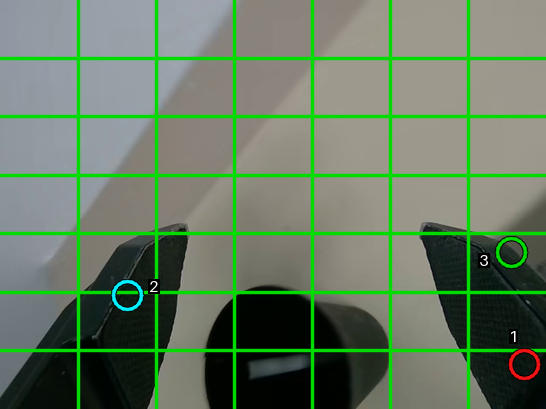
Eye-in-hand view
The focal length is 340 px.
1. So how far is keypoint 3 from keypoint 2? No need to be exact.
approx. 82 millimeters
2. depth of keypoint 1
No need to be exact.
approx. 60 millimeters
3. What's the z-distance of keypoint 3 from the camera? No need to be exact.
approx. 74 millimeters
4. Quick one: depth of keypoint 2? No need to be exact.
approx. 64 millimeters
